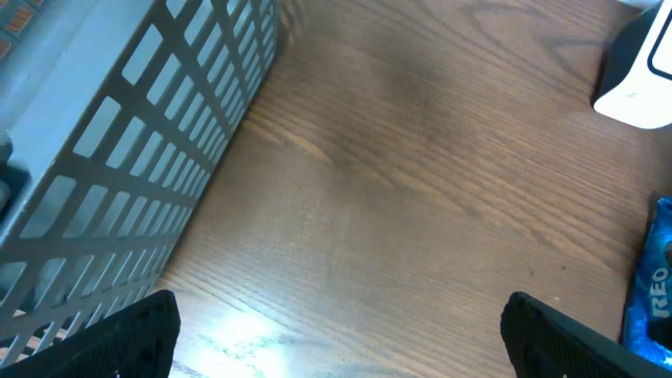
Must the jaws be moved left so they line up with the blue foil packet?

no

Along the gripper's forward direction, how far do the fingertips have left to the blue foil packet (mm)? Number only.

202

